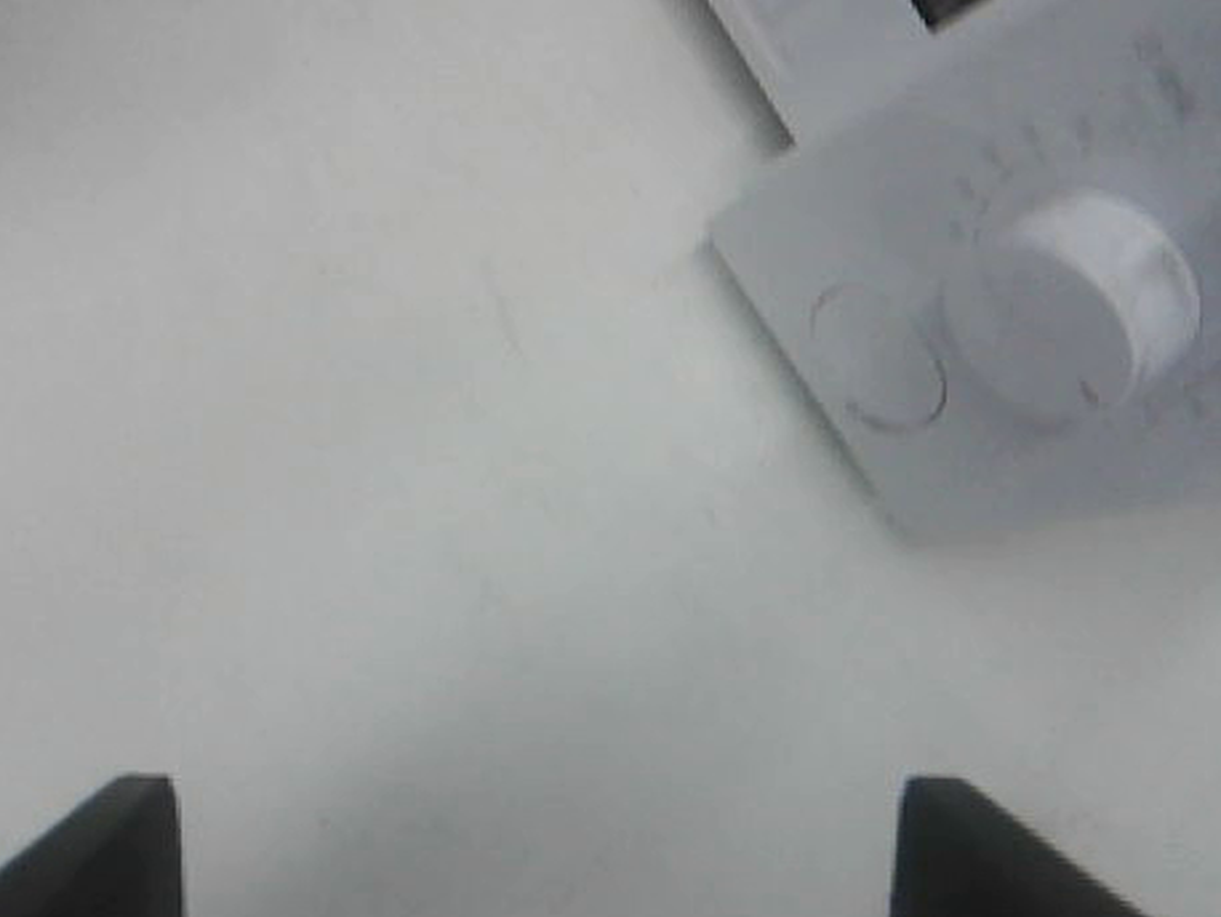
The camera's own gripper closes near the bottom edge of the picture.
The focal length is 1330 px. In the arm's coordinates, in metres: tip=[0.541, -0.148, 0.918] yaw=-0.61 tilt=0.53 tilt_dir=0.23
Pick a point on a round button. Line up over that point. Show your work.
Round button: at (1073, 307)
Spot straight below the gripper: (230, 683)
Offset right in the picture ~ 0.113 m
Offset up in the picture ~ 0.068 m
Picture right, in the arm's axes = (cos(yaw), sin(yaw)) = (cos(-0.61), sin(-0.61)) = (0.820, -0.573)
Picture up, in the arm's axes = (-sin(yaw), cos(yaw)) = (0.573, 0.820)
Move = offset right * picture right + offset up * picture up = 0.113 * (0.820, -0.573) + 0.068 * (0.573, 0.820) = (0.132, -0.009) m
Target = tip + move = (0.541, -0.148) + (0.132, -0.009) = (0.673, -0.157) m
Distance to move = sqrt(0.132**2 + (-0.009)**2) = 0.132 m
Already lined up (within 0.02 m)? 0.132 >= 0.02, so no
